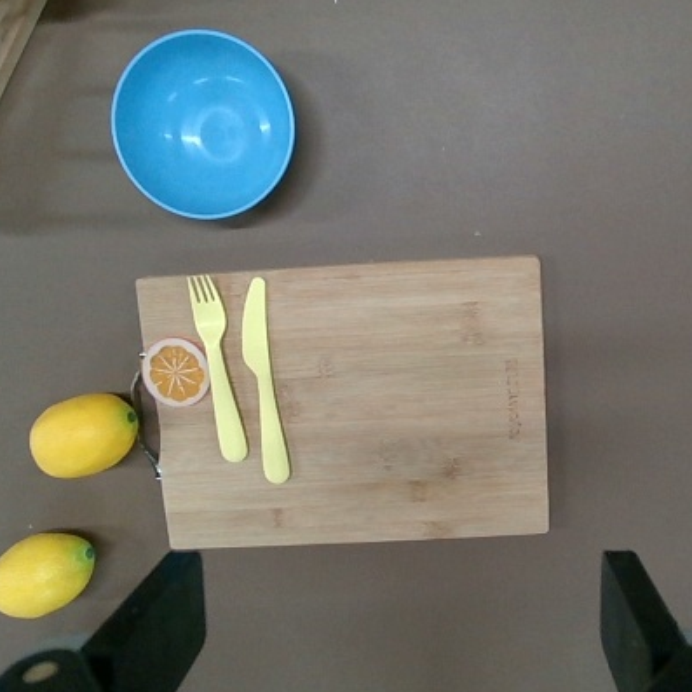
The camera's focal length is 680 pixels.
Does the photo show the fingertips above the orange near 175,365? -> No.
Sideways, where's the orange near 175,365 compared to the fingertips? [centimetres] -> 21.5 centimetres to the left.
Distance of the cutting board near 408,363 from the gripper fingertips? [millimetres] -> 394 millimetres.
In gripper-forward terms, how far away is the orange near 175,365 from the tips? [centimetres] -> 39.2 centimetres.
